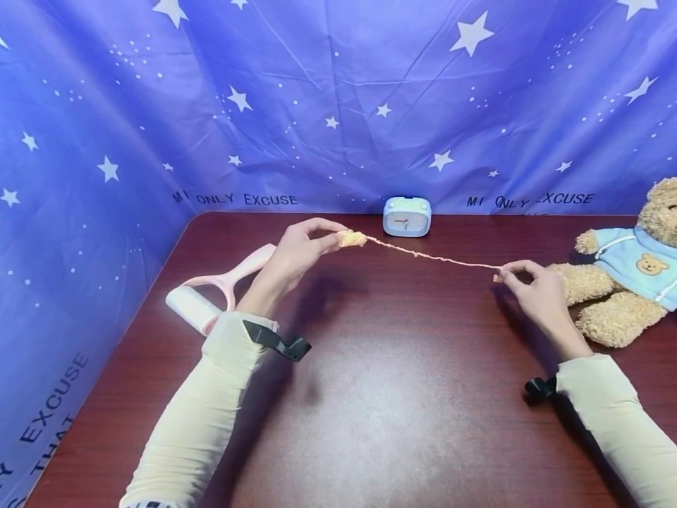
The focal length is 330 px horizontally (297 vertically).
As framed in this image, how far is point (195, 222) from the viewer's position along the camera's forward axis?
0.758 metres

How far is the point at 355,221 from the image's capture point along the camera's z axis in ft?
2.324

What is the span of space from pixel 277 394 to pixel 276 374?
0.030m

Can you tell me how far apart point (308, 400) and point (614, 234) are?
56.5 centimetres

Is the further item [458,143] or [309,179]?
[309,179]

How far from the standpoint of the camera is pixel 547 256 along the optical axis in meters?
0.577

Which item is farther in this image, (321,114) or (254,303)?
(321,114)

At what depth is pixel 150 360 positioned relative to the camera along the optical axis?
54.8 centimetres

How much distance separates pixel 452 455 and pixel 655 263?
43.0 centimetres

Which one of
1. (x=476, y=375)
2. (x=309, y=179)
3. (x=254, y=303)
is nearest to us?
(x=254, y=303)

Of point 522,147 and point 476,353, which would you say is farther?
point 522,147

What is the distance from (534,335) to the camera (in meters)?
0.491

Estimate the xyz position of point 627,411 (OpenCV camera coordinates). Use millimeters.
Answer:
(311, 188, 320)

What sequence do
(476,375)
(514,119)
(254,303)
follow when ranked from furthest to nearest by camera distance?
(514,119) → (476,375) → (254,303)

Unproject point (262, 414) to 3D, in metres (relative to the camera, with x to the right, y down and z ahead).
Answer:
(-0.105, 0.249, 0.475)

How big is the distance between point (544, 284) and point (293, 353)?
34.8 cm

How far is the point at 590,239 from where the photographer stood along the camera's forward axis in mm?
522

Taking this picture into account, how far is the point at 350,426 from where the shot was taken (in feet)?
1.454

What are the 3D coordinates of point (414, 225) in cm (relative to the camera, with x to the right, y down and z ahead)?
(15.0, -6.3, 62.9)

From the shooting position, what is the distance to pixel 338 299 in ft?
1.898

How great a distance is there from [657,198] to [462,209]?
0.321m

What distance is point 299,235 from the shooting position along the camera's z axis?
0.437m

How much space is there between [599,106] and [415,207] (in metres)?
0.324
